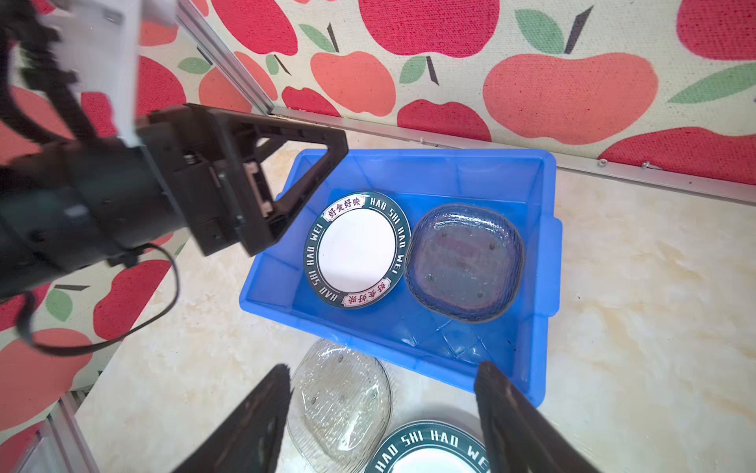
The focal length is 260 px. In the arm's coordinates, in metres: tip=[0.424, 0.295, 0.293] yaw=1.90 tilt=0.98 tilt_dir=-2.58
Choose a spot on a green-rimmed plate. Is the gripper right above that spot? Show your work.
Green-rimmed plate: pixel (426, 447)
Going straight down, the gripper lands at: (443, 373)
Error right in the picture ≈ -0.039 m
Error up in the picture ≈ -0.071 m
Picture right, in the arm's axes = (cos(yaw), sin(yaw)) = (cos(1.90), sin(1.90)) = (-0.323, 0.946)
Picture up, in the arm's axes = (-sin(yaw), cos(yaw)) = (-0.946, -0.323)
Move = error right × picture right + error up × picture up = -0.039 × (-0.323, 0.946) + (-0.071) × (-0.946, -0.323) = (0.080, -0.014) m
New position = tip + move = (0.424, 0.295) + (0.080, -0.014) = (0.504, 0.281) m
Distance to move = √(0.080² + (-0.014)²) = 0.081 m
Lined up (within 0.02 m)? 0.081 ≥ 0.02, so no
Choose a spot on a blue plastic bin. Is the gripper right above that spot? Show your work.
Blue plastic bin: pixel (500, 179)
Going straight down, the gripper lands at: (443, 373)
Error right in the picture ≈ 0.092 m
Error up in the picture ≈ 0.207 m
Picture right, in the arm's axes = (cos(yaw), sin(yaw)) = (cos(1.90), sin(1.90)) = (-0.323, 0.946)
Picture up, in the arm's axes = (-sin(yaw), cos(yaw)) = (-0.946, -0.323)
Move = error right × picture right + error up × picture up = 0.092 × (-0.323, 0.946) + 0.207 × (-0.946, -0.323) = (-0.226, 0.020) m
New position = tip + move = (0.424, 0.295) + (-0.226, 0.020) = (0.198, 0.315) m
Distance to move = √((-0.226)² + 0.020²) = 0.227 m
Lined up (within 0.02 m)? 0.227 ≥ 0.02, so no
